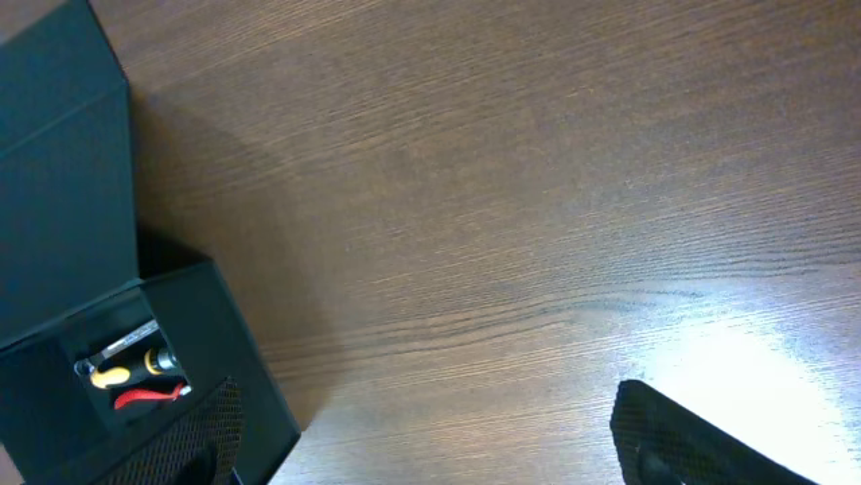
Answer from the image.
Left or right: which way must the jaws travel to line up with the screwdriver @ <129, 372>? left
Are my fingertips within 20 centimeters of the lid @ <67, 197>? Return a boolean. false
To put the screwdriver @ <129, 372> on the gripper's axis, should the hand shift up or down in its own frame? down
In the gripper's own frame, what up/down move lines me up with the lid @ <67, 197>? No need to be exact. down by 0.04 meters
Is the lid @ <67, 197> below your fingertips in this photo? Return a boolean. false
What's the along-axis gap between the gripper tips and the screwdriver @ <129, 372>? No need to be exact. 0.24 meters
